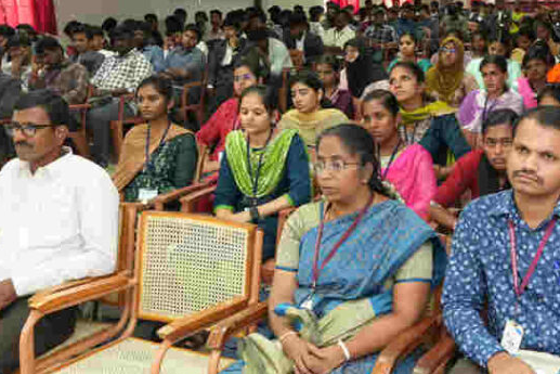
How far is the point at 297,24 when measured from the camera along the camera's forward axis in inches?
373

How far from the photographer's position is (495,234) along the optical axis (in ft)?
6.57

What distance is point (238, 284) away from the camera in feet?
8.36

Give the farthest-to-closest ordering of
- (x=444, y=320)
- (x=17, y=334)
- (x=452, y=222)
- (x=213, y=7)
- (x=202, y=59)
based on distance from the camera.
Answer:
(x=213, y=7), (x=202, y=59), (x=452, y=222), (x=17, y=334), (x=444, y=320)

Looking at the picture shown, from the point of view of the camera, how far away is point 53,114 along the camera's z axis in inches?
109

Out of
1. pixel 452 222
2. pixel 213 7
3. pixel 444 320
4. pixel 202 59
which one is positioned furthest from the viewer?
pixel 213 7

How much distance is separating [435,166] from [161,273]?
5.71 feet

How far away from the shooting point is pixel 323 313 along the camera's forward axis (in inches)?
89.5

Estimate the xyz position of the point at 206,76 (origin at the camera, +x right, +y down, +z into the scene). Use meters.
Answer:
(-0.72, -1.10, 7.89)

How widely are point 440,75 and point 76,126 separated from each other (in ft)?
9.08

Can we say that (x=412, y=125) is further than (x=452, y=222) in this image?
Yes

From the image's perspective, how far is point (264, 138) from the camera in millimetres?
3464

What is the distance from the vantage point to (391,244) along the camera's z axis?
220cm

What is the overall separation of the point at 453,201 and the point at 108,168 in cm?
414

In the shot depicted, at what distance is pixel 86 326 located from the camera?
3648 mm

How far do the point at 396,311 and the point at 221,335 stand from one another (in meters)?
0.49

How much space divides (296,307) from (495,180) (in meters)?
1.23

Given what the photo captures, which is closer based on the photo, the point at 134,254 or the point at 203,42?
the point at 134,254

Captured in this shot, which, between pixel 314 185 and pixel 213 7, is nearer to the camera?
pixel 314 185

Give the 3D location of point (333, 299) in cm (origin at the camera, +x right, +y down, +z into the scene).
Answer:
(16, 33, 228)

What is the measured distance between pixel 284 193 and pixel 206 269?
3.07 feet

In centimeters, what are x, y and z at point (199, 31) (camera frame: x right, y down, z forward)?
(-86, -170, 872)

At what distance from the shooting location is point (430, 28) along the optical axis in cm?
1190
